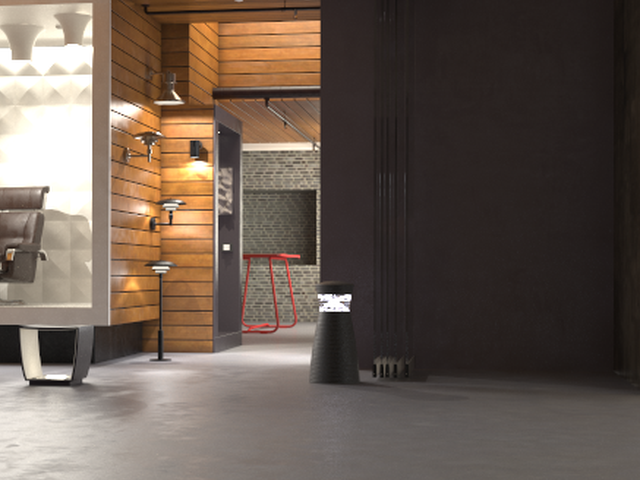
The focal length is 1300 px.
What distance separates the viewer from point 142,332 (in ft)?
39.6

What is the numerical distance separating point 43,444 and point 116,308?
16.3 feet

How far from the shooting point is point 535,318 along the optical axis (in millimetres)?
10073

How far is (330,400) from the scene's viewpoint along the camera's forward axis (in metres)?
7.63

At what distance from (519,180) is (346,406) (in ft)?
11.3

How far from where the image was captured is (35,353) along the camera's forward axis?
878cm

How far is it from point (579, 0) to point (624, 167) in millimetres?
1556

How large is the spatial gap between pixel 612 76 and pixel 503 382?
8.82ft

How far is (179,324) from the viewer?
12012 millimetres

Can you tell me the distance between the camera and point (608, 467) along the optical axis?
5054 millimetres

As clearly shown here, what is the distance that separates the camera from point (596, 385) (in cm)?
873

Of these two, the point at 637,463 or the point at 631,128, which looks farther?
the point at 631,128

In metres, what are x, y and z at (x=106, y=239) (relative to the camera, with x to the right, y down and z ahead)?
(-1.72, -0.01, 10.34)

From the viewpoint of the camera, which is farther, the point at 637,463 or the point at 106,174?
the point at 106,174

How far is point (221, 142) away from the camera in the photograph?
524 inches

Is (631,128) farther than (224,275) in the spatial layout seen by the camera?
No

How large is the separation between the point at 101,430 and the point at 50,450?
67cm

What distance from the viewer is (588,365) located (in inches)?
394

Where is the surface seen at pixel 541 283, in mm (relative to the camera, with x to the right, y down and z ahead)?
(1703, 335, 10079)

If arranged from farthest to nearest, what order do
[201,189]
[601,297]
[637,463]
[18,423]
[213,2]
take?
[201,189] → [213,2] → [601,297] → [18,423] → [637,463]

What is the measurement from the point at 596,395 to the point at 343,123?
3.32 meters

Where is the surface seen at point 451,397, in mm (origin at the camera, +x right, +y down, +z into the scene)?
(794, 952, 7856)

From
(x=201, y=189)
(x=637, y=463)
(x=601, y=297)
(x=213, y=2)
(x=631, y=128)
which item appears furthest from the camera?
(x=201, y=189)
